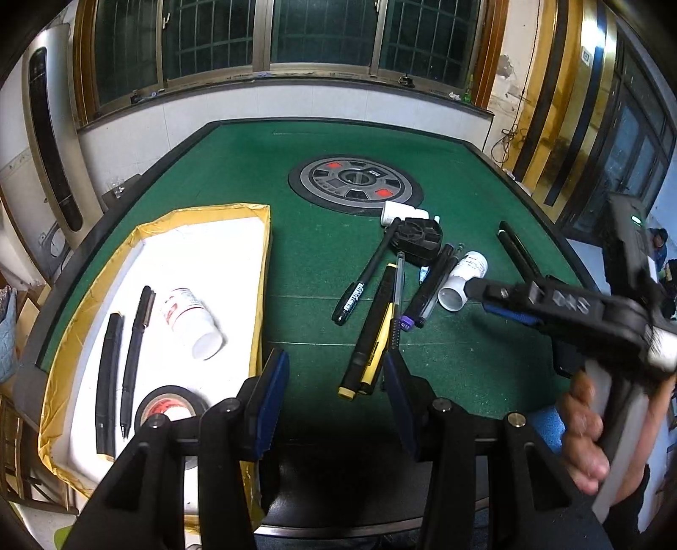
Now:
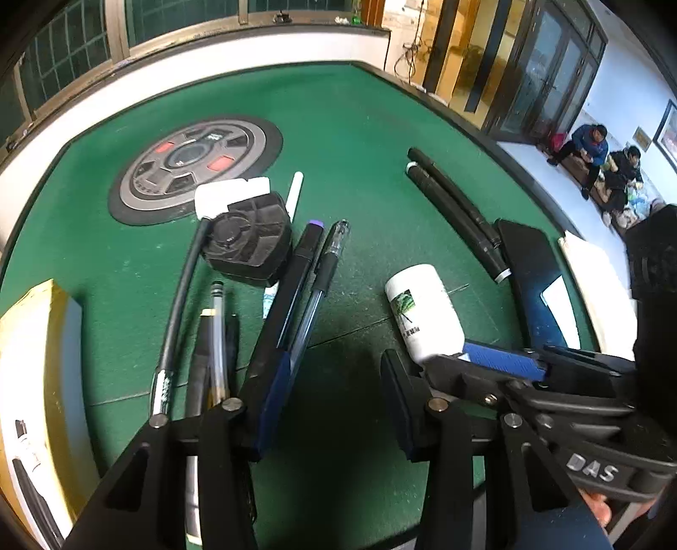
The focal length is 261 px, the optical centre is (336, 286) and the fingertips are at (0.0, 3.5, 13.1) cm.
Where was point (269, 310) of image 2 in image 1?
[425, 277]
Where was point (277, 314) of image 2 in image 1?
[431, 280]
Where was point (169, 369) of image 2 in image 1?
[364, 285]
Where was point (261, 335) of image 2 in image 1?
[420, 288]
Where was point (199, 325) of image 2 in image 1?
[384, 270]
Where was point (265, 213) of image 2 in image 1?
[428, 229]
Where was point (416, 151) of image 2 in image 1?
[505, 223]
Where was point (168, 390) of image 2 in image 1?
[358, 296]
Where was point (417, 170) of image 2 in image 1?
[504, 235]
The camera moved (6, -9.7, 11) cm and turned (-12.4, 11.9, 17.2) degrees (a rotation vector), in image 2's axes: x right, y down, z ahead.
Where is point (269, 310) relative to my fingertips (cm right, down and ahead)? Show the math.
In image 1: (425, 277)
Lens distortion: small
Without the rotation = (425, 277) rotated by (12.4, -11.9, -17.2) degrees = (356, 203)
Parallax in y = 203 - 310 = -107 px
Pixels from centre = 203 - 286 = -83 px
Depth = (focal length × move down - pixels from centre × move ahead) / parallax = (261 × (-9.7) - (-83) × 11) / (-107) = (-2531.7 - (-913)) / (-107) = -1618.7 / (-107) = 15.1 cm
Right of the camera = (x - centre x) × depth / focal length = (269 - 336) × 15.1 / 261 = -3.9 cm
Down from the camera = (y - centre y) × depth / focal length = (310 - 286) × 15.1 / 261 = 1.4 cm
Offset = (right, down, depth) - fingertips = (-3.9, 1.4, 15.1) - (0.0, 3.5, 13.1) = (-3.9, -2.1, 2.0) cm
Between the fingers? no
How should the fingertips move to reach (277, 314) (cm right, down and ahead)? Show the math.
In image 1: (431, 280)
Lens distortion: small
Without the rotation = (431, 280) rotated by (12.4, -11.9, -17.2) degrees = (362, 205)
Parallax in y = 205 - 314 = -109 px
Pixels from centre = 205 - 286 = -81 px
Depth = (focal length × move down - pixels from centre × move ahead) / parallax = (261 × (-9.7) - (-81) × 11) / (-109) = (-2531.7 - (-891)) / (-109) = -1640.7 / (-109) = 15.1 cm
Right of the camera = (x - centre x) × depth / focal length = (277 - 336) × 15.1 / 261 = -3.4 cm
Down from the camera = (y - centre y) × depth / focal length = (314 - 286) × 15.1 / 261 = 1.6 cm
Offset = (right, down, depth) - fingertips = (-3.4, 1.6, 15.1) - (0.0, 3.5, 13.1) = (-3.4, -1.9, 2.0) cm
Between the fingers? no
